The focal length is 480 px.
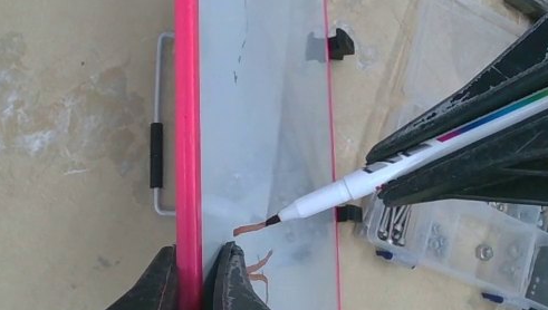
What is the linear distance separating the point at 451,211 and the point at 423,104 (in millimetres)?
104

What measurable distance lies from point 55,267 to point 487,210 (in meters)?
0.39

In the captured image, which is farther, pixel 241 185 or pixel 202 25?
pixel 241 185

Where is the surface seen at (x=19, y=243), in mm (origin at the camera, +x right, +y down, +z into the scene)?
(-191, 66, 339)

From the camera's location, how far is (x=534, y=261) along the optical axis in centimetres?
46.7

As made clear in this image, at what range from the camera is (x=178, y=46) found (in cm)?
12.8

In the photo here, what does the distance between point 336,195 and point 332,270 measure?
0.24 meters

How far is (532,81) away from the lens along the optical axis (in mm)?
161

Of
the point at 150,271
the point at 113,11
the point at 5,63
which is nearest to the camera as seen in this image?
the point at 150,271

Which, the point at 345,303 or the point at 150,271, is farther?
the point at 345,303

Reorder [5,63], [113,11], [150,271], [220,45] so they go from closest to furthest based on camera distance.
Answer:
[150,271] → [220,45] → [5,63] → [113,11]

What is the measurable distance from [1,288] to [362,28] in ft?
1.26

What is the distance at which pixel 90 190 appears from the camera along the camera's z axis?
363mm

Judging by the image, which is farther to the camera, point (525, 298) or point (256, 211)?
point (525, 298)

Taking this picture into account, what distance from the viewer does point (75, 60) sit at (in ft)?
1.24

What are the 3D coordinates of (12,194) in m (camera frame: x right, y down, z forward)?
(-0.198, 0.030, 0.344)

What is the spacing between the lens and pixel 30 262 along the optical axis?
1.114 feet

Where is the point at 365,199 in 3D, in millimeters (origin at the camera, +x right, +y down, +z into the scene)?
(80, 39, 433)

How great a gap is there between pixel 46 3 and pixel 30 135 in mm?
109

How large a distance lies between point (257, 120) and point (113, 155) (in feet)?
0.72

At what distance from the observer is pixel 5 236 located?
0.34m

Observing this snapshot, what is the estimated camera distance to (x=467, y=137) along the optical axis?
16.9 centimetres

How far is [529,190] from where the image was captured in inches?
7.64
